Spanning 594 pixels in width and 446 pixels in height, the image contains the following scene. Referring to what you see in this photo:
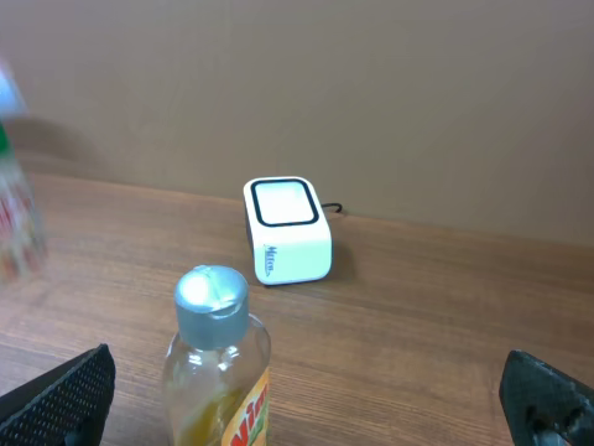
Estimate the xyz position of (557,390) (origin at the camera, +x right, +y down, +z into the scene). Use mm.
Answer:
(49, 31, 73)

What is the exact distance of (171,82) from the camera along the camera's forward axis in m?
0.632

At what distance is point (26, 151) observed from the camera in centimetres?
77.2

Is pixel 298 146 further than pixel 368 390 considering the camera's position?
Yes

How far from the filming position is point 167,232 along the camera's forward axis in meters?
0.571

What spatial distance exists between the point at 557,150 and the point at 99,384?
23.59 inches

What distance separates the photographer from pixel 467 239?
57.5 centimetres

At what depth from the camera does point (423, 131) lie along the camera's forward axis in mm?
560

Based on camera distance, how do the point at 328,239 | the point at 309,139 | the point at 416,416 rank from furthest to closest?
1. the point at 309,139
2. the point at 328,239
3. the point at 416,416

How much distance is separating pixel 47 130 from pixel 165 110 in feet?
0.831

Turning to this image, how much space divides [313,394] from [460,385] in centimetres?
12.5

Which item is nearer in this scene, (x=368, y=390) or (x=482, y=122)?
(x=368, y=390)

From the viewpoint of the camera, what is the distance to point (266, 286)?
45.8 cm

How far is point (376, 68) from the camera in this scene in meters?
0.541

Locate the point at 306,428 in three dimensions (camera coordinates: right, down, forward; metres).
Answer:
(0.007, 0.151, 0.294)

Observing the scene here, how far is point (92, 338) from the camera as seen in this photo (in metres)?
0.374

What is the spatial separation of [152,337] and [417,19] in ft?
1.580

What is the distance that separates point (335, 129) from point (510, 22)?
0.839ft

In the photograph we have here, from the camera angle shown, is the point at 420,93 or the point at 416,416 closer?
the point at 416,416

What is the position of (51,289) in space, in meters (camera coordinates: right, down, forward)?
(-0.266, 0.072, 0.441)

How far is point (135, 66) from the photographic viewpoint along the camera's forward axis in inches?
25.02

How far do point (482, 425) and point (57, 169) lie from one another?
2.628ft

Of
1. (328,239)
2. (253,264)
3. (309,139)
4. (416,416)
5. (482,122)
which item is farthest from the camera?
(309,139)
